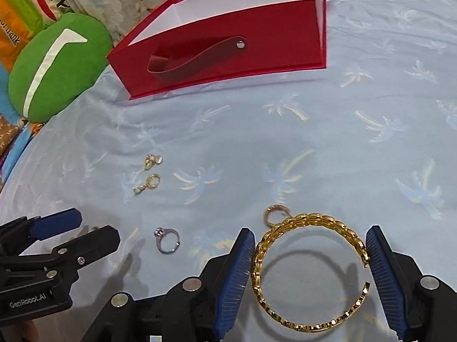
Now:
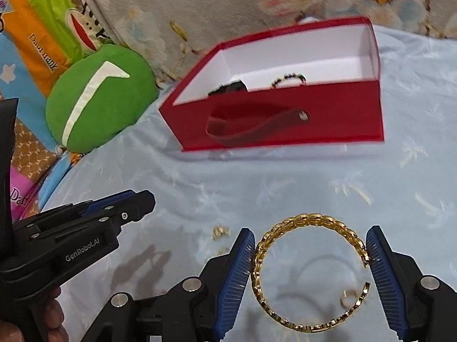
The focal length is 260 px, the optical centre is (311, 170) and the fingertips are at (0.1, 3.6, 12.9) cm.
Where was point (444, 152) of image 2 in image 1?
[392, 76]
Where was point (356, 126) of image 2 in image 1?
[296, 54]
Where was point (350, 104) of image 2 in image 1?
[288, 28]
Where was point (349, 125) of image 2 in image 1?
[289, 54]
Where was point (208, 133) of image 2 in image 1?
[149, 70]
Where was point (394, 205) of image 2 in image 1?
[331, 121]
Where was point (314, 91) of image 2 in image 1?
[249, 17]
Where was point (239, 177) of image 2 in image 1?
[177, 111]
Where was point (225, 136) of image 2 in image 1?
[164, 71]
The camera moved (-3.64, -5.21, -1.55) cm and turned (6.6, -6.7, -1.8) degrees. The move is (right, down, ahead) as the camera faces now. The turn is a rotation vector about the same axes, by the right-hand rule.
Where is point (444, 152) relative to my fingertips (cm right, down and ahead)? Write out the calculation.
In image 1: (392, 76)
Lens distortion: too large to triangulate
Estimated depth ≈ 29.3 cm
Right of the camera ≈ 16.6 cm
Down from the camera ≈ -2.3 cm
From the fingertips = (right, down, depth) − fingertips = (16.6, -2.3, 29.3) − (0.1, 3.6, 12.9) = (16.5, -5.9, 16.4) cm
Would closing now pinch that exact spot? no
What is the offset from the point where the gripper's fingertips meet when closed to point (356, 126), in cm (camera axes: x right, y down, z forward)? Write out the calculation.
In image 1: (296, 54)
Lens distortion: too large to triangulate
Estimated depth ≈ 31.8 cm
Right of the camera ≈ 5.6 cm
Down from the camera ≈ -5.6 cm
From the fingertips = (right, down, depth) − fingertips = (5.6, -5.6, 31.8) − (0.1, 3.6, 12.9) = (5.5, -9.2, 18.9) cm
Would closing now pinch that exact spot? no
